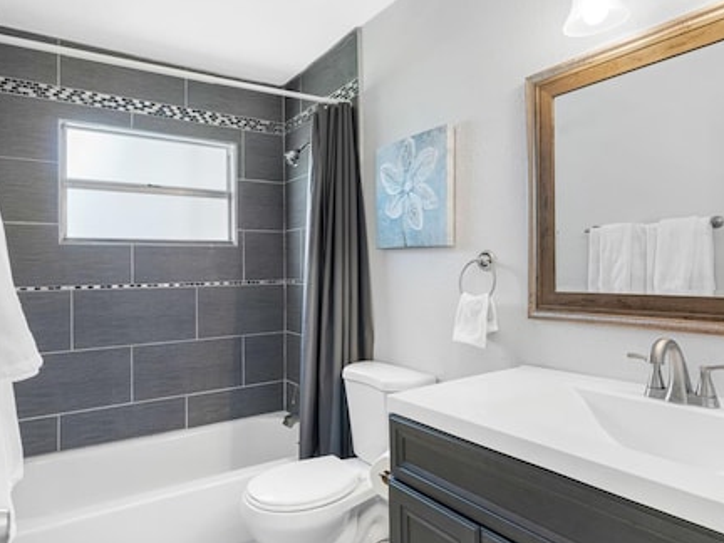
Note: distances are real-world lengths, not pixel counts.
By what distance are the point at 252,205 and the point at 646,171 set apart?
2197 mm

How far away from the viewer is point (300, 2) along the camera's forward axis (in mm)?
2129

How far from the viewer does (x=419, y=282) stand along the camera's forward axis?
6.72 ft

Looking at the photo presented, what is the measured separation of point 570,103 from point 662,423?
0.91 m

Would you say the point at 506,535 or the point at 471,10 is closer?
the point at 506,535

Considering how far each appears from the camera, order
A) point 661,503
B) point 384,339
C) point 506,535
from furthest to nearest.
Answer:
point 384,339, point 506,535, point 661,503

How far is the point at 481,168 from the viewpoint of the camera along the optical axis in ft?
5.81

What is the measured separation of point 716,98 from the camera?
1.20m

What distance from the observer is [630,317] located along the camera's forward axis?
4.40 ft

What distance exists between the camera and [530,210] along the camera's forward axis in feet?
5.17

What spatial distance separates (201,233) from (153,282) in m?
0.40

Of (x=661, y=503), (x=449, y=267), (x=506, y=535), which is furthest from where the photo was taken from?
(x=449, y=267)

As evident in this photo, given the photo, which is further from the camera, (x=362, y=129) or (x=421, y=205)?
(x=362, y=129)

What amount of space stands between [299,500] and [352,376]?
1.80 feet

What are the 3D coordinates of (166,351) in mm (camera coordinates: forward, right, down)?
(2736, -1080, 440)

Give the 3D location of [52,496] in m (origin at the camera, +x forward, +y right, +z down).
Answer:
(2.39, -1.50, 1.09)

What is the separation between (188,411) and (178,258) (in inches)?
33.9

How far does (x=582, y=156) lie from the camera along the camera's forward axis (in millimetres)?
1479

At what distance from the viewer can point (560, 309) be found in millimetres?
1507

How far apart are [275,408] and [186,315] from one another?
31.8 inches

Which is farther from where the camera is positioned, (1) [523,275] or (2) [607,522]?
(1) [523,275]

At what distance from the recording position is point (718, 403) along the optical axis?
111 cm

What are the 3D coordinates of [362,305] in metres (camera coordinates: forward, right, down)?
(2.31, 0.00, 0.16)
